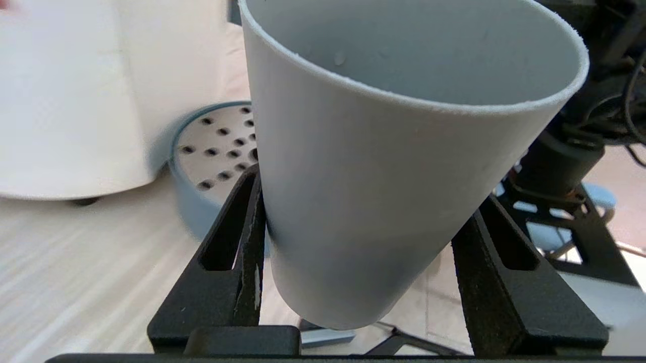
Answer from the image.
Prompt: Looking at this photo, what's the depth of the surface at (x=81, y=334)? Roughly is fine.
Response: Roughly 188 mm.

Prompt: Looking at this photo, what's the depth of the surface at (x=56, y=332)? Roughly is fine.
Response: Roughly 186 mm.

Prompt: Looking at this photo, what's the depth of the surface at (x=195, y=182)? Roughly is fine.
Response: Roughly 218 mm.

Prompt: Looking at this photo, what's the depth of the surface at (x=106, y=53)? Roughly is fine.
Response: Roughly 175 mm.

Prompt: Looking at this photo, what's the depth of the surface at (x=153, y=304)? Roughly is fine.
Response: Roughly 207 mm.

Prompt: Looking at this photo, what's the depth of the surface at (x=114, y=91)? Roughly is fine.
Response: Roughly 192 mm.

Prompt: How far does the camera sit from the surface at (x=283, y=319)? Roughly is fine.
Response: Roughly 217 mm.

